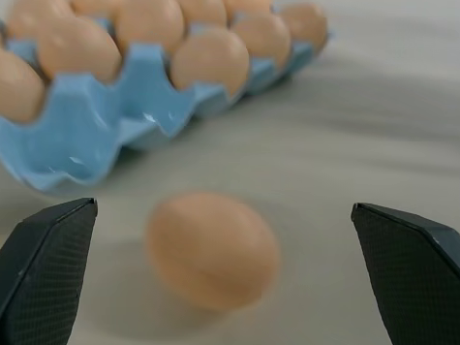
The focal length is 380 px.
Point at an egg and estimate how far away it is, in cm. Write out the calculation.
Pixel: (213, 253)
Opposite edges: (152, 212), (268, 285)
Apparent size = √((268 − 152)² + (285 − 212)²) = 137 px
Real size ≈ 4.8 cm
Depth = focal length × real size / apparent size = 380 × 4.8 / 137 = 13.3 cm
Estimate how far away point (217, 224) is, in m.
0.125
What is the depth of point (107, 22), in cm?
22.8
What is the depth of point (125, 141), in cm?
16.8
